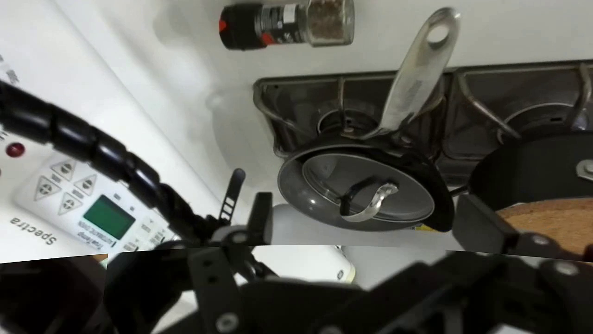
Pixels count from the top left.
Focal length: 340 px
depth check: the point at (400,163) vs the point at (449,119), which is farther Answer: the point at (449,119)
depth check: the point at (129,51) vs the point at (522,282), which is farther Answer: the point at (129,51)
depth check: the point at (538,149) vs the point at (374,300), which is farther Answer: the point at (538,149)
Work out how far the point at (498,102) is from the camera's viewpoint. Write numbers in words. Answer: three hundred seventy-four millimetres
Next, the distance between the point at (449,119) and the point at (538,149). Write numbers in words. Answer: ninety-four millimetres
